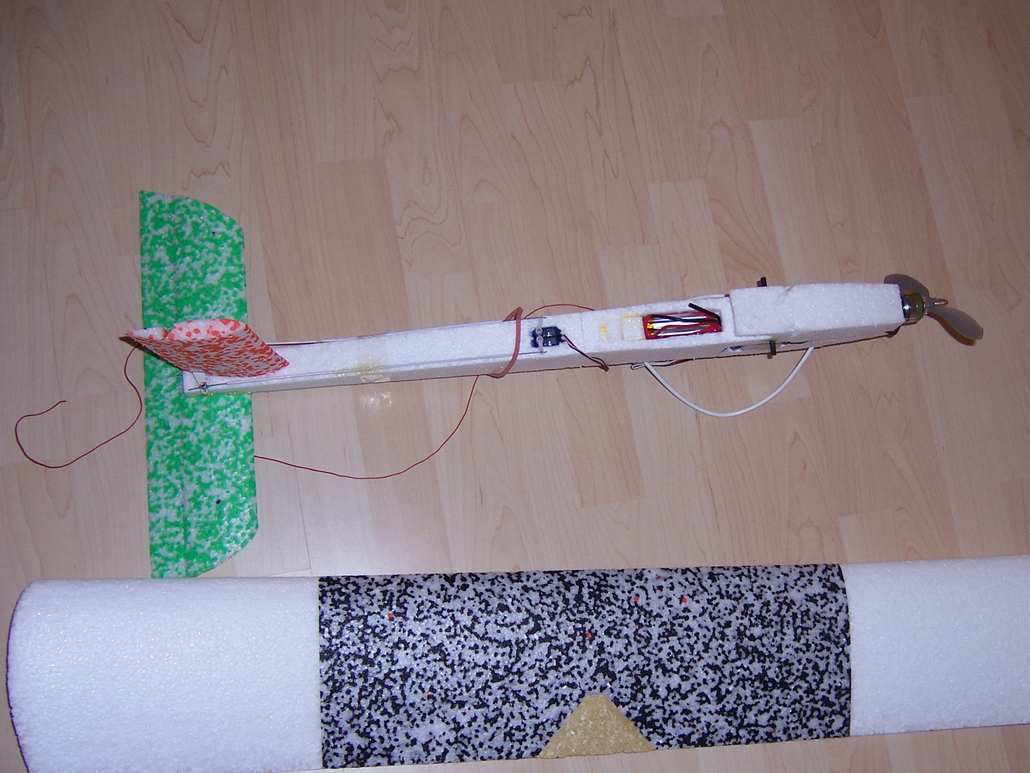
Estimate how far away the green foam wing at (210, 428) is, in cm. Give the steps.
Endpoints: (188, 198), (203, 573)
Physical size ≈ 33.4 cm
Size in the image = √((203 - 188)² + (573 - 198)²) = 375 px
Focal length ≈ 1140 px
Distance from the camera = focal length × physical size / size in the image = 1140 × 33.4 / 375 = 101.5 cm
